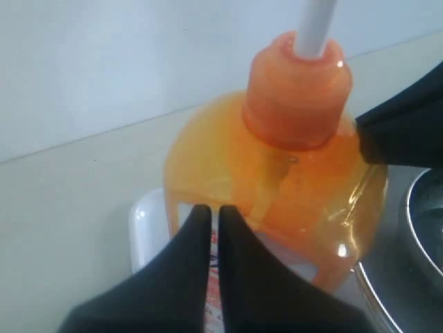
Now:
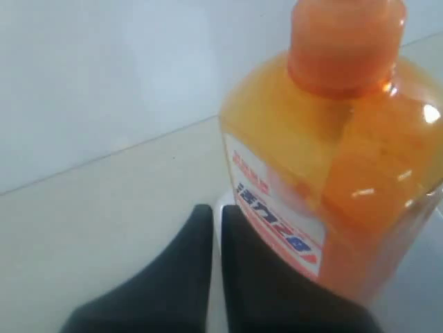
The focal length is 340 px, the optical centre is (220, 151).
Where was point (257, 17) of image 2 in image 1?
[178, 29]
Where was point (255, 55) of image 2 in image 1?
[178, 64]
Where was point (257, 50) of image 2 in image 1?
[180, 60]
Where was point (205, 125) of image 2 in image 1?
[131, 130]
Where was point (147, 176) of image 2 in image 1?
[66, 179]
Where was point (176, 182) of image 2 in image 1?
[96, 184]
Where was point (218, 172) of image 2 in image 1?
[140, 175]
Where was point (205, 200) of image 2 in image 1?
[125, 202]
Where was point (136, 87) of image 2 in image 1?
[55, 88]
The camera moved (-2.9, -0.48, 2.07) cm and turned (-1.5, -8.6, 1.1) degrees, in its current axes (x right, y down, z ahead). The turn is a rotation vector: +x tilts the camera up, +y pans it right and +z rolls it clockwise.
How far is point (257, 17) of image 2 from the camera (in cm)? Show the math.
Same point in image 1: (178, 29)
Lens distortion: small
Without the rotation = (178, 29) rotated by (1.5, 8.6, -1.1) degrees = (227, 20)
Shift in x = 227 - 257 = -30 px
Pixels from centre = 227 - 220 = 7 px
Depth = (focal length * move right - pixels from centre * move ahead) / shift = (340 * (-2.9) - 7 * 2.07) / (-30) = (-986 - 14.49) / (-30) = -1000.49 / (-30) = 33.3 cm
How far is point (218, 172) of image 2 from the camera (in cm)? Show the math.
Same point in image 1: (140, 175)
Lens distortion: small
Without the rotation = (140, 175) rotated by (1.5, 8.6, -1.1) degrees = (193, 167)
Shift in x = 193 - 218 = -25 px
Pixels from centre = 193 - 220 = -27 px
Depth = (focal length * move right - pixels from centre * move ahead) / shift = (340 * (-2.9) - (-27) * 2.07) / (-25) = (-986 - (-55.89)) / (-25) = -930.11 / (-25) = 37.2 cm
